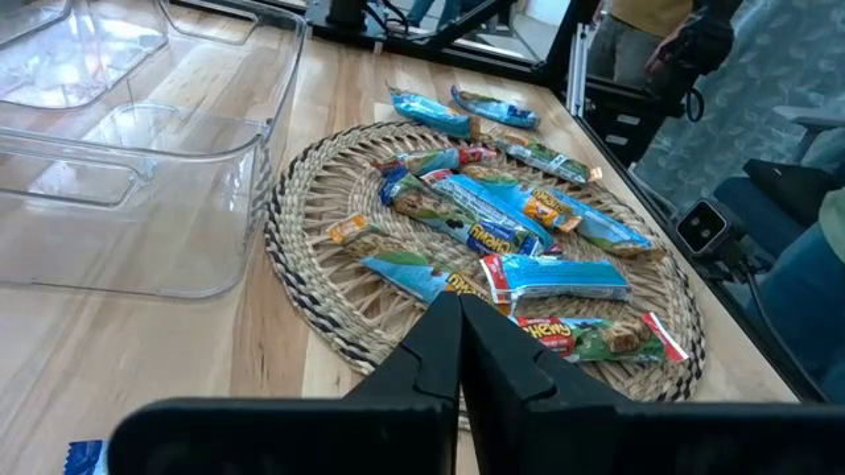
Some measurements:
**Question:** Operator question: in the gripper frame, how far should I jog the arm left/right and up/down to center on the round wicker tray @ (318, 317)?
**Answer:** Left by 7.3 centimetres, down by 6.9 centimetres.

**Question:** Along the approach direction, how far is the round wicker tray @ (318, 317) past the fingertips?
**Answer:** Around 12.0 centimetres.

